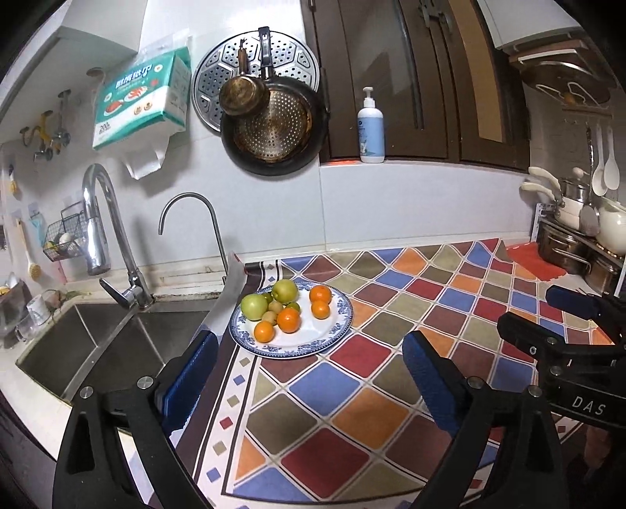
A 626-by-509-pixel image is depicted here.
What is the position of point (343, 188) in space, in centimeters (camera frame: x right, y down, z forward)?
(7.6, -17.7, 52.5)

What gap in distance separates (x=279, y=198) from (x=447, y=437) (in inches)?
21.22

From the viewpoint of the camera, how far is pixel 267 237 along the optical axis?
57.3 centimetres

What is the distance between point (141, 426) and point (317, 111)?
52.7 centimetres

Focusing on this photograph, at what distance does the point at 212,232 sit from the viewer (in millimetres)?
562

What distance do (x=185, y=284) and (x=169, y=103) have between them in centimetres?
45.7

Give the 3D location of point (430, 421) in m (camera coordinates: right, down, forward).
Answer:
(0.141, 0.180, 0.212)

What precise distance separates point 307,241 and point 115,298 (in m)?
0.508

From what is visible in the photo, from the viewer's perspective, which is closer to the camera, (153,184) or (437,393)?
(437,393)

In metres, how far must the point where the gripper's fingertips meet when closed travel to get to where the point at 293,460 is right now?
0.183

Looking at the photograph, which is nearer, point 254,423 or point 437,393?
point 437,393

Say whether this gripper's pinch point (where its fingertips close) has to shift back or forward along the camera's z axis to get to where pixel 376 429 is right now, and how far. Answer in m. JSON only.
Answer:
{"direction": "forward", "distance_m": 0.088}

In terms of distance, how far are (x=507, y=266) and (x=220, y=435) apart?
0.736 metres

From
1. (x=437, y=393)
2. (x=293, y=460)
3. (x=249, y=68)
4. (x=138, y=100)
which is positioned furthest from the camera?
(x=249, y=68)

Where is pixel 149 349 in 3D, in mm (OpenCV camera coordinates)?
(-331, 172, 395)

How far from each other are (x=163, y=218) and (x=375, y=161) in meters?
0.466

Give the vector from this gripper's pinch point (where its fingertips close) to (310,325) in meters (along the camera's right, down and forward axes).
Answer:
(0.000, 0.068, 0.273)

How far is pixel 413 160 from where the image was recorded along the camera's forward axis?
0.554 metres

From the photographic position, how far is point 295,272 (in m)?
0.573

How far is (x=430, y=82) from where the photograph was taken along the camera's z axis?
0.453 meters

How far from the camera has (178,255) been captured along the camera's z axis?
58.7cm

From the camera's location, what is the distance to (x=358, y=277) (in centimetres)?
54.5

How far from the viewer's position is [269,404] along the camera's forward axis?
0.267m

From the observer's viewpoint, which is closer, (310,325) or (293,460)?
(293,460)

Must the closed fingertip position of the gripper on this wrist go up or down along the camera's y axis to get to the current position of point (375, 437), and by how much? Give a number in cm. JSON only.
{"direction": "down", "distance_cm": 15.4}

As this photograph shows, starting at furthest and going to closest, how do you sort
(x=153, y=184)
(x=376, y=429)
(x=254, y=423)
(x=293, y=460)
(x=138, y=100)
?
(x=153, y=184) > (x=138, y=100) > (x=254, y=423) > (x=376, y=429) > (x=293, y=460)
